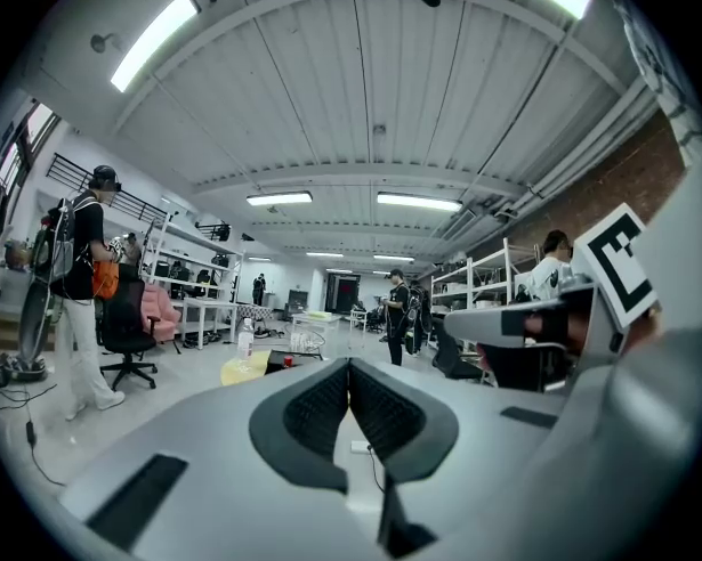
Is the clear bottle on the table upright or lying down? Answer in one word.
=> Upright
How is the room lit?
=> The room is brightly lit by long white light fixtures on the ceiling.
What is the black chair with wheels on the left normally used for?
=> Sitting on
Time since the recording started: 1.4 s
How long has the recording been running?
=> The recording has been running for 1.4 s.
Can you tell if the surface at <207, 366> is more than 3 feet away from the camera? (Y/N)
=> Y.
